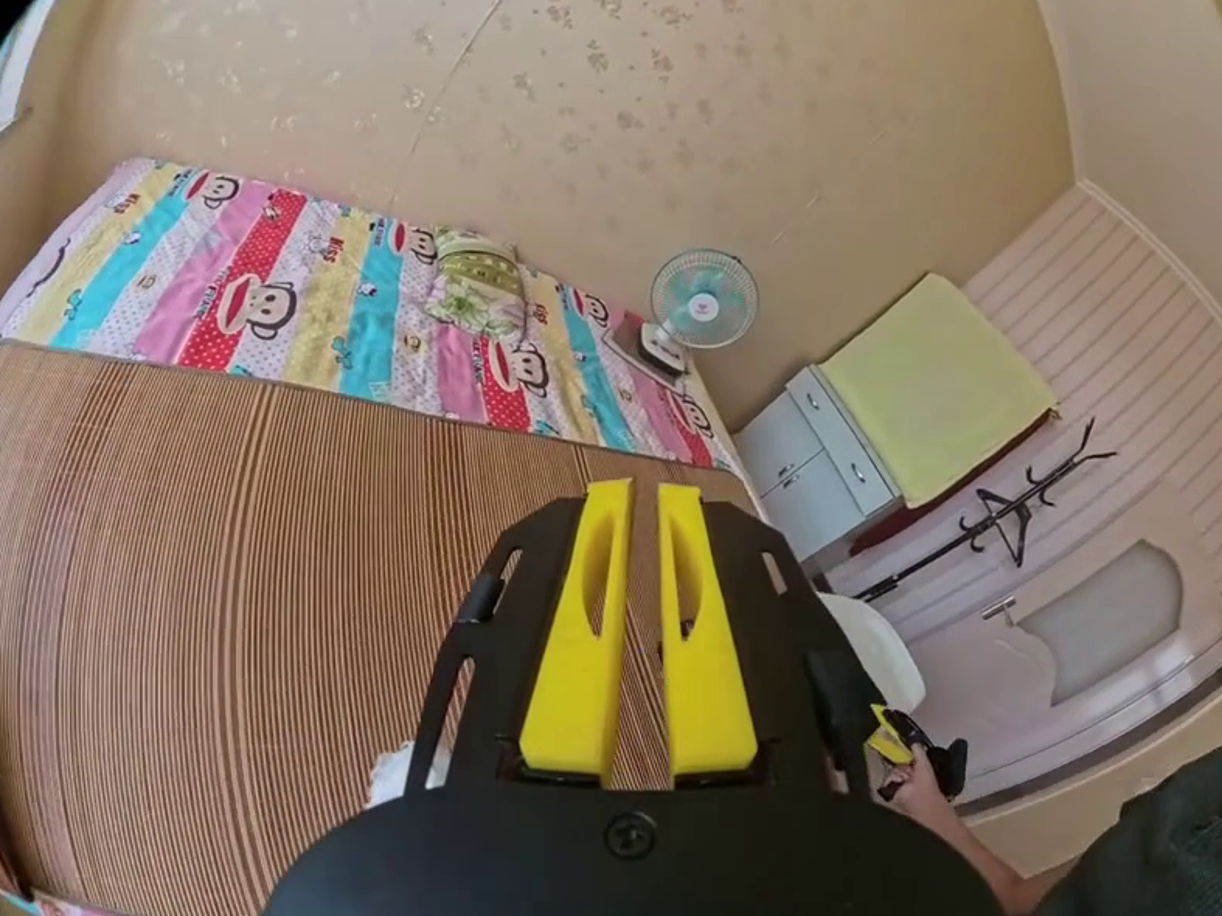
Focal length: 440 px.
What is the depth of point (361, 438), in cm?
65.3
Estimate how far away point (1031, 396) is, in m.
1.615
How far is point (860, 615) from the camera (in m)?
1.045
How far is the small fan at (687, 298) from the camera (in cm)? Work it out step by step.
True span ≈ 33.7 cm
Edge pixels: (665, 263), (717, 347)
Apparent span = sqrt((717 - 665)^2 + (347 - 263)^2) = 99 px
Depth = focal length * true span / apparent span = 440 * 33.7 / 99 = 149.8 cm
